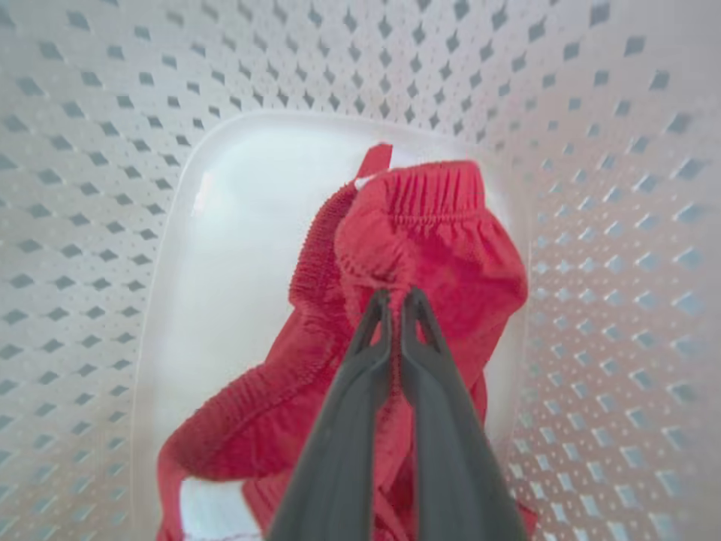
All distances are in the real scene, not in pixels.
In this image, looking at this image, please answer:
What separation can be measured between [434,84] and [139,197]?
13.5 centimetres

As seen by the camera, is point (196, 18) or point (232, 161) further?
point (232, 161)

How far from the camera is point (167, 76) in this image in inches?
5.43

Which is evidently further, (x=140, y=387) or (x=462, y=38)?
(x=140, y=387)

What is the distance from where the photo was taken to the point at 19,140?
119 mm

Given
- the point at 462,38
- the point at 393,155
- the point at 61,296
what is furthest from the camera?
the point at 393,155

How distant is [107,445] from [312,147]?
0.558ft

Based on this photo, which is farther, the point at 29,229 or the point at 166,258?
the point at 166,258

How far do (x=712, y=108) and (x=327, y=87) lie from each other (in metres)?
0.134

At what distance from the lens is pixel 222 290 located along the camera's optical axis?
197 mm

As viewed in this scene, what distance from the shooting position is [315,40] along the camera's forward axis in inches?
5.33

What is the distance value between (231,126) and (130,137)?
0.042 meters

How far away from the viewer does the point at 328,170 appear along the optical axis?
0.637 ft

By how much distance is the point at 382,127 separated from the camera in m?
0.172

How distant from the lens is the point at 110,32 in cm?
11.5

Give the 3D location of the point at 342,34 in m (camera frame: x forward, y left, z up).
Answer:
(0.131, 0.006, 0.084)

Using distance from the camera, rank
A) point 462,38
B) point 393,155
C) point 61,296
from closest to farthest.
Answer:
point 462,38
point 61,296
point 393,155

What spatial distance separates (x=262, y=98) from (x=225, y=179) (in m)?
0.047

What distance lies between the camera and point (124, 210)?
0.164m

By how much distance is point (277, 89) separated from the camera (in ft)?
0.519

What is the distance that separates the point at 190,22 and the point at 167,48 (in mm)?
12

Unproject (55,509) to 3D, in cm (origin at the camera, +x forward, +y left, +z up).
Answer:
(14.1, 11.9, -9.3)

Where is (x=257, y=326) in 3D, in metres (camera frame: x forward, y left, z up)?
(0.199, 0.055, -0.030)
